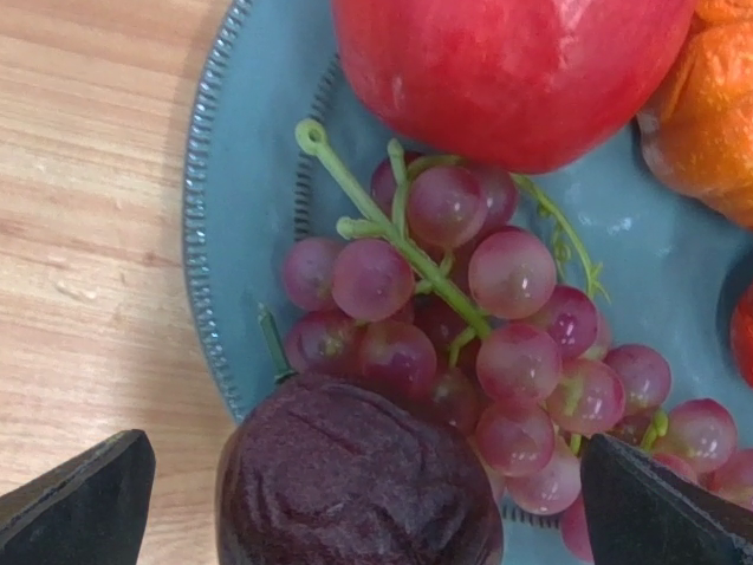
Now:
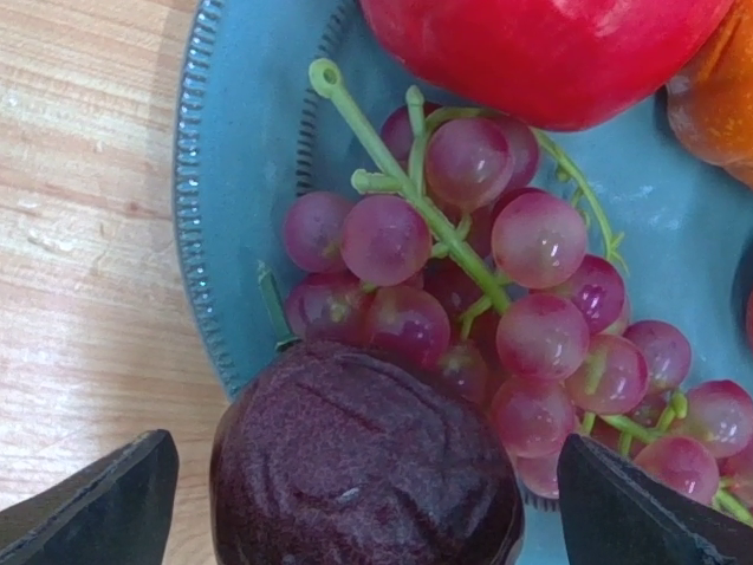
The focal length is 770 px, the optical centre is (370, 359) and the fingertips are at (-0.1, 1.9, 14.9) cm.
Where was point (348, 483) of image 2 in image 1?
[332, 500]
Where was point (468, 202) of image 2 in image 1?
[448, 242]
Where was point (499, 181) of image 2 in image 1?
[473, 222]
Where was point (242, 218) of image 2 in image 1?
[246, 264]
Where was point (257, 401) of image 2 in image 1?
[252, 429]
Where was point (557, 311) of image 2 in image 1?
[530, 339]
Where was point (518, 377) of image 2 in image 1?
[498, 401]
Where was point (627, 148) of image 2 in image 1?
[608, 183]
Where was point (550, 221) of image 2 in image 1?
[519, 257]
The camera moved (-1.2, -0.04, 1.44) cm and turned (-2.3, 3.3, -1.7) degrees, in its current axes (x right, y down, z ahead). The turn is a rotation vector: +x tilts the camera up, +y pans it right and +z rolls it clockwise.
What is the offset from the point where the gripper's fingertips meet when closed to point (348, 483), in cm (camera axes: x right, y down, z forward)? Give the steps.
In image 1: (332, 500)
Lens distortion: small
With the camera's turn undone = (332, 500) rotated by (2.3, -3.3, 1.7) degrees = (284, 467)
Disparity in x = 284 - 348 = -64 px
Pixels from centre = 284 - 370 = -86 px
Depth = (focal length * move right - pixels from centre * move ahead) / disparity = (770 * (-1.2) - (-86) * 1.44) / (-64) = (-924 - (-123.84)) / (-64) = -800.16 / (-64) = 12.5 cm
Right of the camera = (x - centre x) * depth / focal length = (348 - 370) * 12.5 / 770 = -0.4 cm
Down from the camera = (y - centre y) * depth / focal length = (483 - 359) * 12.5 / 770 = 2.0 cm
From the fingertips = (right, down, depth) - fingertips = (-0.4, 2.0, 12.5) - (-0.1, 1.9, 14.9) = (-0.3, 0.1, -2.4) cm
Between the fingers? maybe
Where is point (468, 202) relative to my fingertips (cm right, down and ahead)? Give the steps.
In image 1: (448, 242)
Lens distortion: small
With the camera's turn undone = (448, 242) rotated by (2.3, -3.3, 1.7) degrees = (408, 212)
Disparity in x = 408 - 468 = -60 px
Pixels from centre = 408 - 370 = 38 px
Depth = (focal length * move right - pixels from centre * move ahead) / disparity = (770 * (-1.2) - 38 * 1.44) / (-60) = (-924 - 54.72) / (-60) = -978.72 / (-60) = 16.3 cm
Right of the camera = (x - centre x) * depth / focal length = (468 - 370) * 16.3 / 770 = 2.1 cm
Down from the camera = (y - centre y) * depth / focal length = (202 - 359) * 16.3 / 770 = -3.3 cm
From the fingertips = (right, down, depth) - fingertips = (2.1, -3.3, 16.3) - (-0.1, 1.9, 14.9) = (2.2, -5.2, 1.4) cm
Between the fingers? no
